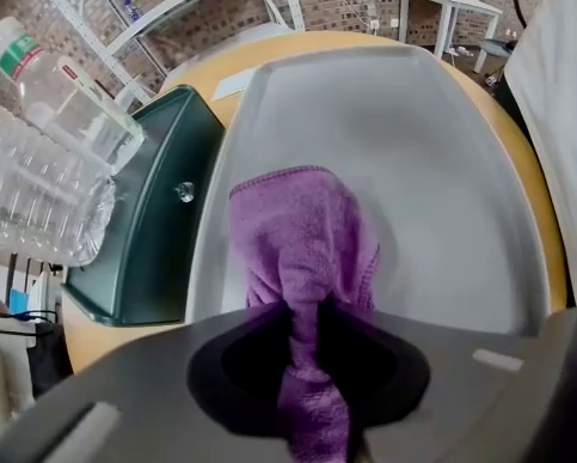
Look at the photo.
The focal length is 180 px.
Distance from camera to the tray at [440, 184]: does it exceed 70 mm? Yes
How far back from pixel [269, 268] is pixel [227, 269] along the optical axis in mm? Just the number. 37
Now find how far the tray at [440, 184] is from the cloth at [302, 244]. [mm] Just the number. 123
